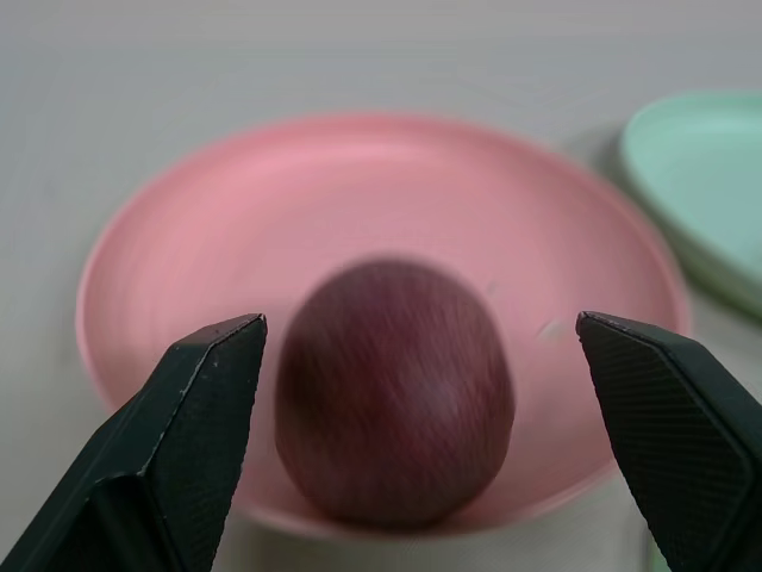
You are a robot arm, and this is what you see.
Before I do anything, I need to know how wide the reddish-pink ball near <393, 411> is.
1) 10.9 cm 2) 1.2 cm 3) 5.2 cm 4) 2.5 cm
3
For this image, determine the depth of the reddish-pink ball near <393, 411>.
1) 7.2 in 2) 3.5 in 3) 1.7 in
2
